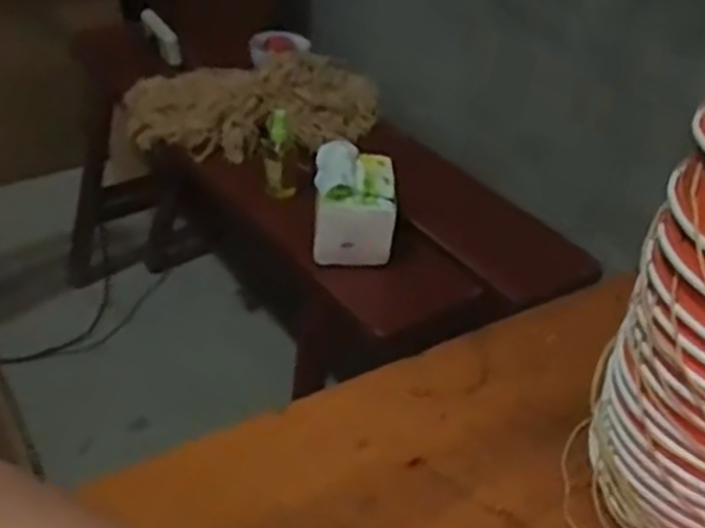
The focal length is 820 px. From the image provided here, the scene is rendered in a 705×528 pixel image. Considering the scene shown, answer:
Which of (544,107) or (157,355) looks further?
(157,355)

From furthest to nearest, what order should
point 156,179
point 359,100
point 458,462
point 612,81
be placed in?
point 156,179 > point 359,100 > point 612,81 > point 458,462

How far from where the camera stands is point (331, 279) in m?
1.02

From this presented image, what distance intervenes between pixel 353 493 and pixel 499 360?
15.5 centimetres

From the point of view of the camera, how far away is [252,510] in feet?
1.48

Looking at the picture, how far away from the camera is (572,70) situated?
3.696 feet

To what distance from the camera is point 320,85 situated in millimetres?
1294

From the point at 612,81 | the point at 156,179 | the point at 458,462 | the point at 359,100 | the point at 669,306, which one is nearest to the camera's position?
the point at 669,306

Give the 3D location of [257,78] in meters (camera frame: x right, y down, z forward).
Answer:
(-0.145, -0.287, 1.294)

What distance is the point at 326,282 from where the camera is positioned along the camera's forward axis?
102.2cm

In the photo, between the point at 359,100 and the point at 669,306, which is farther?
the point at 359,100

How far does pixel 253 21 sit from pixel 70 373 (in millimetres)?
850

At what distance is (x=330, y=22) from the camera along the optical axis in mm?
1604

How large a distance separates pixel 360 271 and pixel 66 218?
3.462 feet

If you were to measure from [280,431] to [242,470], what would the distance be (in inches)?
1.52

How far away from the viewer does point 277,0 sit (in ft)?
5.97

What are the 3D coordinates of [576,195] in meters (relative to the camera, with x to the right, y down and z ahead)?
(0.326, -0.100, 1.186)

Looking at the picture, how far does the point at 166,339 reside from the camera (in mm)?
1586

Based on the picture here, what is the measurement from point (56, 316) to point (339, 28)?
0.75 metres

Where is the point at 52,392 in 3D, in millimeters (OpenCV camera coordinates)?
(-514, 221, 1434)

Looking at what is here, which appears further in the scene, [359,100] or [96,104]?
[96,104]

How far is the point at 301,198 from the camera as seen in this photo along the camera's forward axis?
1.18 m

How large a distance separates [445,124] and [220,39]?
1.967 ft
